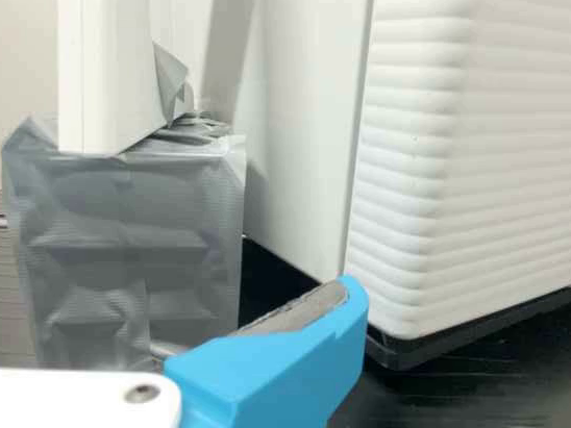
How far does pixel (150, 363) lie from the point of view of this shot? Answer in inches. about 8.5 inches
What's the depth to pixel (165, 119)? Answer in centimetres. about 23.2 centimetres
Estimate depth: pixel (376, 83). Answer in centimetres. about 17.7 centimetres
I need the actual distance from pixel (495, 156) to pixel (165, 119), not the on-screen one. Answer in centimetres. about 15.4 centimetres
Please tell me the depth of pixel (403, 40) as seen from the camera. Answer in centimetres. about 16.4 centimetres
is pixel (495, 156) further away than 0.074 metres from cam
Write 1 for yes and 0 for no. 1
